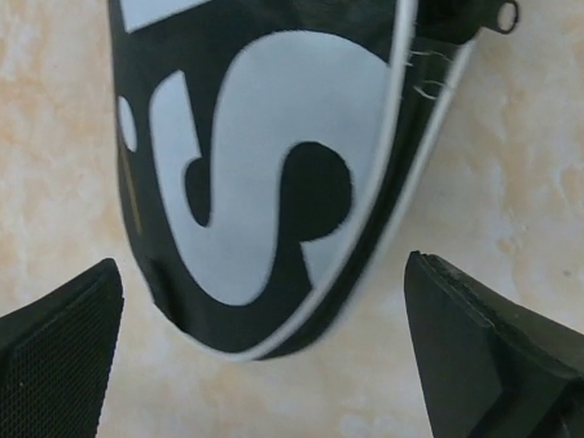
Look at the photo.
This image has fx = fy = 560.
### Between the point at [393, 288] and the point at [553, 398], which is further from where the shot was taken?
point at [393, 288]

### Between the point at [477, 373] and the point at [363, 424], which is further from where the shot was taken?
point at [363, 424]

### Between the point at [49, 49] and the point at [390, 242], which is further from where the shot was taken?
point at [49, 49]

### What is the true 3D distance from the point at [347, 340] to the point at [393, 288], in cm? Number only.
3.4

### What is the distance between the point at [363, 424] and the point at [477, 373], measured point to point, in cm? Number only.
17.6

